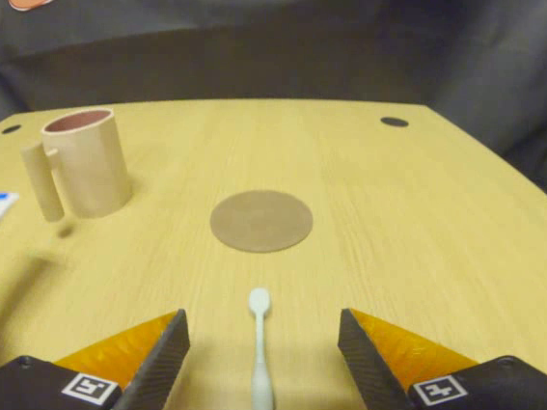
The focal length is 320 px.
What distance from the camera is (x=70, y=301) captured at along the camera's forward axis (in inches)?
6.81

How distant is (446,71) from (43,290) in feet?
2.489

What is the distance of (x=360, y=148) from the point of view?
0.403 meters

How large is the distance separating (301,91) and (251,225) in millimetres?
464

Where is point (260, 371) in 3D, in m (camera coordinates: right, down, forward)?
(-0.006, 0.099, 0.140)

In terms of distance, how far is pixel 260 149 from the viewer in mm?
394

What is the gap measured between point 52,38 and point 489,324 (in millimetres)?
952

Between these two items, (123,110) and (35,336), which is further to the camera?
(123,110)

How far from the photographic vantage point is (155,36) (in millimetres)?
530

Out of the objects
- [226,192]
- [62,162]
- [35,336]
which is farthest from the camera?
[226,192]

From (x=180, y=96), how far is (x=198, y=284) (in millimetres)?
563

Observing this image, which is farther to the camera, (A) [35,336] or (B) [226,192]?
(B) [226,192]

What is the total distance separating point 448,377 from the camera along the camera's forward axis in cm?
7.3

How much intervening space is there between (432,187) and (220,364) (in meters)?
0.286

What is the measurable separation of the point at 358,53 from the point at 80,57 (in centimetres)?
63.4

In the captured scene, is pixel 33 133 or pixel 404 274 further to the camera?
pixel 33 133

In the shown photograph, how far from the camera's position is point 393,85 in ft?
1.900

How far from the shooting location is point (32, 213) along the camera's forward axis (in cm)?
25.5

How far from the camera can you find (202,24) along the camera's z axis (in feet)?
1.695

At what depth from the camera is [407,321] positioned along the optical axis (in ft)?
0.561

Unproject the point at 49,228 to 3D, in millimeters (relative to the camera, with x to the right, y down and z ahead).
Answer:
(-210, 30, 238)

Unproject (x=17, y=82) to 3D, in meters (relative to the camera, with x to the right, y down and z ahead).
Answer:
(-0.724, -0.367, 0.581)

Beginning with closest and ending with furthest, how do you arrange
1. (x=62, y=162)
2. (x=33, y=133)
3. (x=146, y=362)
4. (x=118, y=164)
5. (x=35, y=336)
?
(x=146, y=362), (x=35, y=336), (x=62, y=162), (x=118, y=164), (x=33, y=133)
